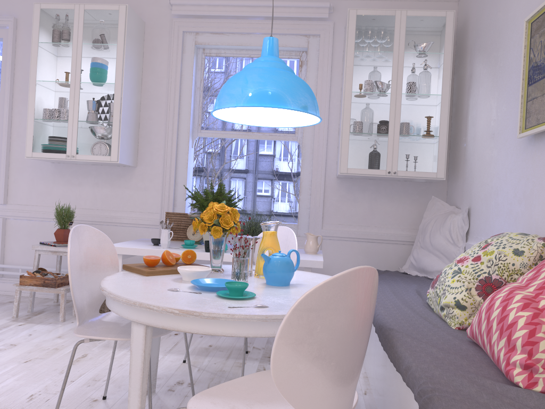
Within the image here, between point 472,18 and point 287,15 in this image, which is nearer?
point 472,18

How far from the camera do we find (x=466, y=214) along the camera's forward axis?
3409 millimetres

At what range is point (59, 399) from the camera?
69.6 inches

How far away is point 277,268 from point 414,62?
2.42 m

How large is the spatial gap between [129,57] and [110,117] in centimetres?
54

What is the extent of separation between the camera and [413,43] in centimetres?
366

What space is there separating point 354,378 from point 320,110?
321cm

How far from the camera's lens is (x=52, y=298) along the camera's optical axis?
4.27 metres

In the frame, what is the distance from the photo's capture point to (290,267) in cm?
201

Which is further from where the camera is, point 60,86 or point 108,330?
point 60,86

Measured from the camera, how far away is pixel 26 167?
4.38m

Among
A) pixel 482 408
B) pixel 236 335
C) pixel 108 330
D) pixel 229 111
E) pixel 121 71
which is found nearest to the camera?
pixel 482 408

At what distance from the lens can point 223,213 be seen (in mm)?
2205

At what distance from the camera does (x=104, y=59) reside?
12.8 feet

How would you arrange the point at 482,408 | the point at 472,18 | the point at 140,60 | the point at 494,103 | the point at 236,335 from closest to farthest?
1. the point at 482,408
2. the point at 236,335
3. the point at 494,103
4. the point at 472,18
5. the point at 140,60

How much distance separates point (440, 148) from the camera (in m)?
3.64

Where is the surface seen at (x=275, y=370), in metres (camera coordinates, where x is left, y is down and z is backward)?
(-0.01, 0.36, -1.03)

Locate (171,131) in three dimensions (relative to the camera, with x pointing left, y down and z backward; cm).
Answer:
(91, -66, -424)

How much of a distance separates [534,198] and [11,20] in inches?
179

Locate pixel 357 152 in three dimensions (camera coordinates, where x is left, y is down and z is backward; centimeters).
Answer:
(-67, -41, -370)

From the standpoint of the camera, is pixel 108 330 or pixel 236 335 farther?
pixel 108 330

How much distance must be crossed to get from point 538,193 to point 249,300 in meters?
1.61

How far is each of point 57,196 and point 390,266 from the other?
3.07 metres
